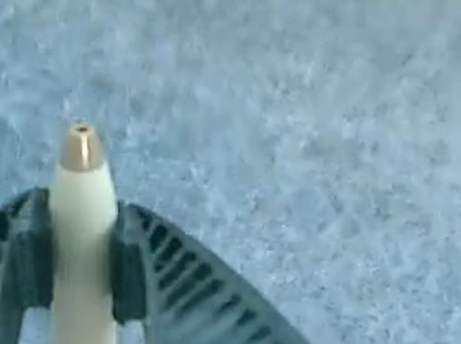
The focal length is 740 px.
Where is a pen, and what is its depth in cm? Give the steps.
Pixel: (82, 233)
Edges: (53, 296), (112, 296)
Span in pixels = 112 − 53 = 59 px
Physical span ≈ 1.0 cm
Distance = focal length × physical span / span in pixels = 740 × 1.0 / 59 = 12.5 cm
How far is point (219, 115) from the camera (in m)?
0.263
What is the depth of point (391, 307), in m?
0.246
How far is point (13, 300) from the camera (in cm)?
11.1
